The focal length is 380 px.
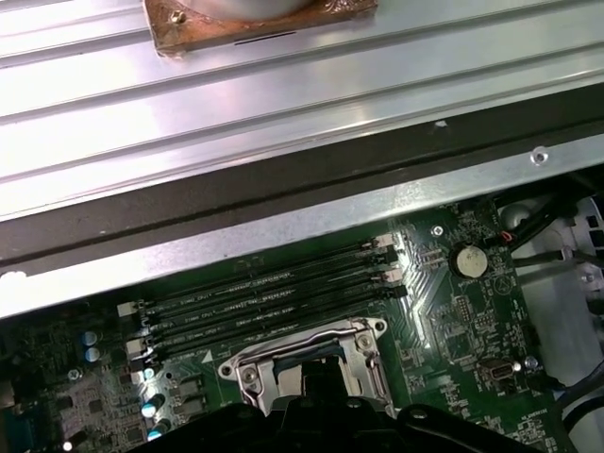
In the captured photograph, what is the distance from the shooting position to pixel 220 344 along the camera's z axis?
0.712ft

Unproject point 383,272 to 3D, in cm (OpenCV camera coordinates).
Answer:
(4.9, 2.5, 22.1)

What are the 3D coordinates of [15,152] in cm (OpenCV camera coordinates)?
(-18.5, -5.1, 24.1)

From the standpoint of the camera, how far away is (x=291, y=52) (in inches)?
10.42

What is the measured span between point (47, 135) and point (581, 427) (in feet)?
1.308

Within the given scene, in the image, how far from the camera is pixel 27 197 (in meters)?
0.239

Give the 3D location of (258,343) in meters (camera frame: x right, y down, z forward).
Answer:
(-0.024, 0.066, 0.218)

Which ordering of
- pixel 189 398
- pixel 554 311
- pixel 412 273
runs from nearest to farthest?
pixel 189 398 < pixel 412 273 < pixel 554 311

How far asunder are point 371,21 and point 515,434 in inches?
11.53

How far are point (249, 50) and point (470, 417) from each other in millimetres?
280

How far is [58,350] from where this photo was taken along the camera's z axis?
21.0 cm

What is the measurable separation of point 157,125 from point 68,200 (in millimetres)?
75

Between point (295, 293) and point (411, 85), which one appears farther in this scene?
point (411, 85)

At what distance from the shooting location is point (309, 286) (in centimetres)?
22.3

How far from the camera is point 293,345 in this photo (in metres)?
0.217

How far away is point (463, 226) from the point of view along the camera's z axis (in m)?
0.238

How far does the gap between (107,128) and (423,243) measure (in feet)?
0.722

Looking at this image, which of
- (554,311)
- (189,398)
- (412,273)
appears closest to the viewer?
(189,398)

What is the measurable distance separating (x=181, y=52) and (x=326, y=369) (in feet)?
0.750

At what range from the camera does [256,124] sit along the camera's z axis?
0.258m

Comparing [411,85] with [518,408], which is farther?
[411,85]

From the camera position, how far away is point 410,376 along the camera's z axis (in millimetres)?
225

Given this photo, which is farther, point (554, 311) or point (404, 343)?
point (554, 311)
